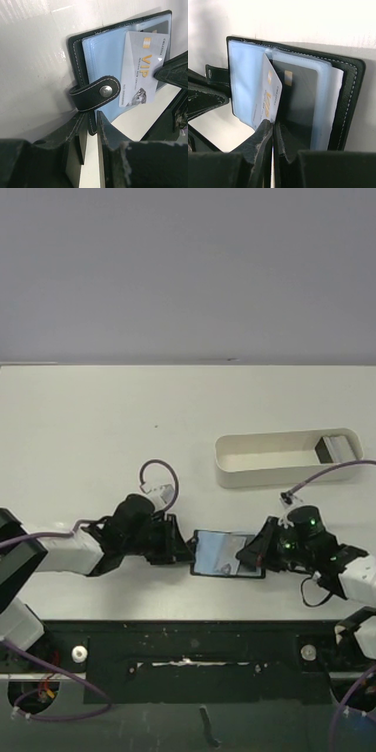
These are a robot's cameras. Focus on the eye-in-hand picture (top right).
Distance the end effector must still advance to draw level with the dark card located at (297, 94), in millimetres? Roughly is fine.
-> 6 mm.
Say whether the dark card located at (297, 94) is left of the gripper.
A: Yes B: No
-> B
